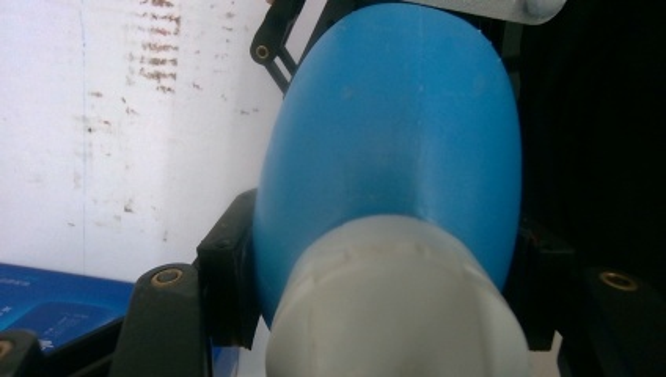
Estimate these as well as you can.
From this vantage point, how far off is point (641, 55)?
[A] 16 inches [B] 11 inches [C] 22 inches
B
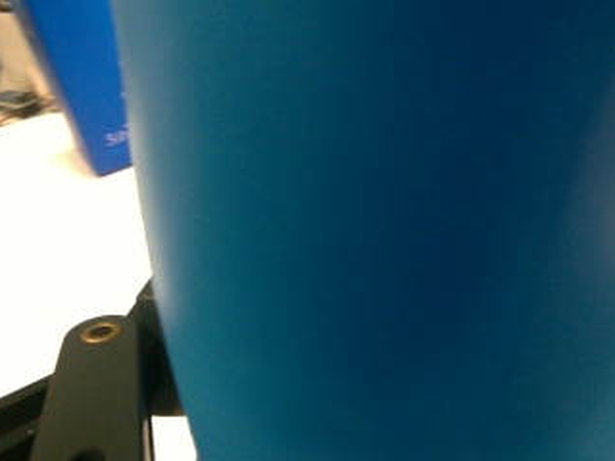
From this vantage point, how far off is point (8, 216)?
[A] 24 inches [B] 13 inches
B
